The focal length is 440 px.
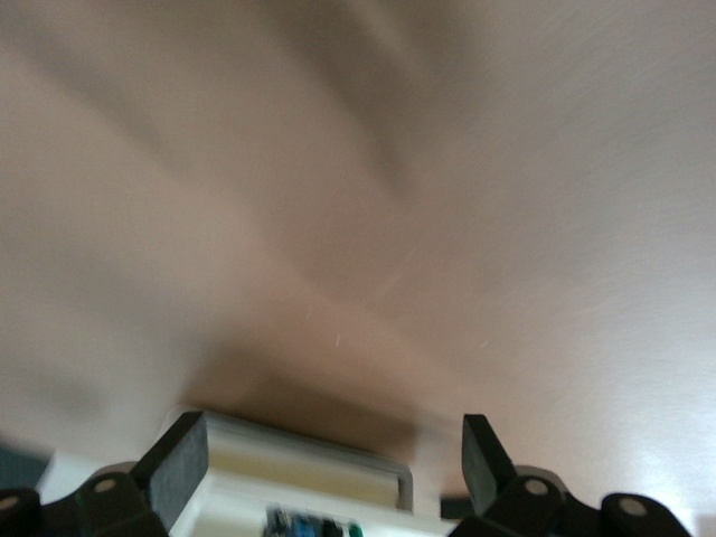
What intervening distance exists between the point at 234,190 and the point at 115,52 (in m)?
0.068

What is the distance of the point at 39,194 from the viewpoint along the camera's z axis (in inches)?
8.49

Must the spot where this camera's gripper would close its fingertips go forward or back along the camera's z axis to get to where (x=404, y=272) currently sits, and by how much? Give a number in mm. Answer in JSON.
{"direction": "forward", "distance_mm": 67}

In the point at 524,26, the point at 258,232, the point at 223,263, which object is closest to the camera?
the point at 524,26

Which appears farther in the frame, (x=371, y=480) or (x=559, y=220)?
(x=371, y=480)

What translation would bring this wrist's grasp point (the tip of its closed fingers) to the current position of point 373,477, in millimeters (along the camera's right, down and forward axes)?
(24, 171, 330)

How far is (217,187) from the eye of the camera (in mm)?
199

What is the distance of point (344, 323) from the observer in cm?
27.7

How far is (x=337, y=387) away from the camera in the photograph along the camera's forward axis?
0.354m

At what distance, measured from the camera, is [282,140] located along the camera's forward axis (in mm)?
175

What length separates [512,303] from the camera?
0.792 ft

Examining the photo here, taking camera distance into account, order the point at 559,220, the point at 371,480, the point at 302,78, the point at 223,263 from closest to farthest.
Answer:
the point at 302,78, the point at 559,220, the point at 223,263, the point at 371,480

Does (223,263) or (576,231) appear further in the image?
(223,263)

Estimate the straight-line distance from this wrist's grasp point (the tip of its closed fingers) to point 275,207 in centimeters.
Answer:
10.6

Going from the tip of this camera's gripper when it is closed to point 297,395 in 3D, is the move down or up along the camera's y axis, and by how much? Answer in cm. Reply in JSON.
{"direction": "down", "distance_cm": 4.5}

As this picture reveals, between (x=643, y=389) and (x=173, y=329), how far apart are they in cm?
33.4

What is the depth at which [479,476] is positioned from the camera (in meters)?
0.126

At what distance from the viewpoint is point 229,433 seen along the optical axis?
0.441 metres

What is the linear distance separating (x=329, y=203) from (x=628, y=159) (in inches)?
4.80

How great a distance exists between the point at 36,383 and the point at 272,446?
0.797 ft

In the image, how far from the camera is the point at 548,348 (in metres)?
0.273

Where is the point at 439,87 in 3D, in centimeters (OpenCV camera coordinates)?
(2.7, -6.5, 15.1)

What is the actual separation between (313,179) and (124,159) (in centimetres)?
8.6

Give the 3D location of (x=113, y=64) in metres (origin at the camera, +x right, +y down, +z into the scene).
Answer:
(-0.091, -0.077, 0.158)

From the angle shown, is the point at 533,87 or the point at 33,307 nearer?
the point at 533,87

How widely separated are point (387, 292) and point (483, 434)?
122 millimetres

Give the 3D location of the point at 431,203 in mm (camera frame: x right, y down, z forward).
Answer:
(31, -31, 192)
